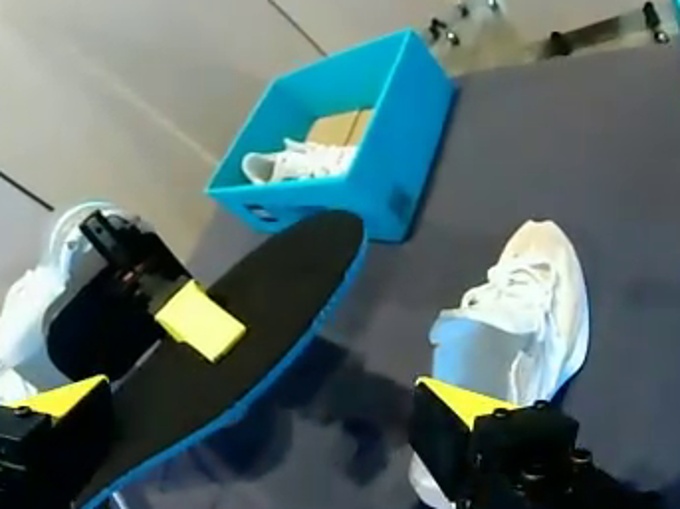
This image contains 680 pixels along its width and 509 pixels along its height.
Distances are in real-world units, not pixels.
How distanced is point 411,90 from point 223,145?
58.99 inches

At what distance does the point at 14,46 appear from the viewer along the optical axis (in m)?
1.17

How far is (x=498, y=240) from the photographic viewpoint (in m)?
0.48

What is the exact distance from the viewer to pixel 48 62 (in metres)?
1.29

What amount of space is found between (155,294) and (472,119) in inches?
21.82

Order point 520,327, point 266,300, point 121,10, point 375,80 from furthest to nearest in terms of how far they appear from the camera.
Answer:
1. point 121,10
2. point 375,80
3. point 520,327
4. point 266,300

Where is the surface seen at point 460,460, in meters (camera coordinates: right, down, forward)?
(0.030, 0.048, 0.087)

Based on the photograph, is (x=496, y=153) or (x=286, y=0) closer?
(x=496, y=153)

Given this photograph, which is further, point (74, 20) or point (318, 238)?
point (74, 20)

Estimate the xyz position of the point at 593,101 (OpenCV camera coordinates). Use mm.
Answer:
(357, -196, 467)

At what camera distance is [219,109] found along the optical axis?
1.82m

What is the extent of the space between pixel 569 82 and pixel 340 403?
0.55 m

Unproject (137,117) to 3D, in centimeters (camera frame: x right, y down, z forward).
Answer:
(-86.5, -59.9, 159.3)

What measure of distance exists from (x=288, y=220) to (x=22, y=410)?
0.63 metres

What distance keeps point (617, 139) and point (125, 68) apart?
1814 mm

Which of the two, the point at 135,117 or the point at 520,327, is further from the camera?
the point at 135,117

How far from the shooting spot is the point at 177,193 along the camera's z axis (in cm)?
172.8

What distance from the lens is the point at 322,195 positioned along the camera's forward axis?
548 mm

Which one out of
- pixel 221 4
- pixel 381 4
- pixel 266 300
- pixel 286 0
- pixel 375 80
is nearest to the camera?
pixel 266 300

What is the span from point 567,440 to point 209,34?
2.02 meters

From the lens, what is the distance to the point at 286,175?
2.186ft

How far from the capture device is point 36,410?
0.07 m

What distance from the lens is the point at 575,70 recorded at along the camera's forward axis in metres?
0.51
